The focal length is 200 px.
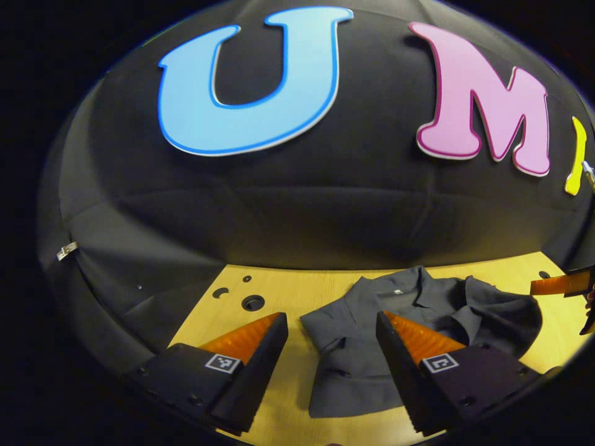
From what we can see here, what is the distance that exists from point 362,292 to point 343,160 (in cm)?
28.3

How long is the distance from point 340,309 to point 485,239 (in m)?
0.38

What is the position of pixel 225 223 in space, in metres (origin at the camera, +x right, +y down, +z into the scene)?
(-0.146, 0.000, 0.384)

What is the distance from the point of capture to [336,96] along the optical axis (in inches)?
8.03

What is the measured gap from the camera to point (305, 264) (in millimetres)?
443

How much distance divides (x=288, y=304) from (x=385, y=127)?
1.320 ft

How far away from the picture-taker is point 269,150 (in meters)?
0.27

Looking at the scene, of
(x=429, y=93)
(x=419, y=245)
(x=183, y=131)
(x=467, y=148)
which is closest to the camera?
(x=429, y=93)

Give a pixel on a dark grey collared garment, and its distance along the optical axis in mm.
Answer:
(358, 351), 231 mm

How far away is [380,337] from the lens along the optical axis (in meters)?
0.11

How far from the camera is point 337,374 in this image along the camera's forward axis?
183 mm

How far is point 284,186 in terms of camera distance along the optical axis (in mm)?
304

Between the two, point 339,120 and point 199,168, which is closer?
point 339,120

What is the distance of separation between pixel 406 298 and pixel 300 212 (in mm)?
284

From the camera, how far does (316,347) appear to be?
26.1cm

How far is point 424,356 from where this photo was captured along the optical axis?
0.196 feet

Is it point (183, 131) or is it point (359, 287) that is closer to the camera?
point (183, 131)

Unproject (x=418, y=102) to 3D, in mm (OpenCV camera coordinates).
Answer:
(152, -189, 183)
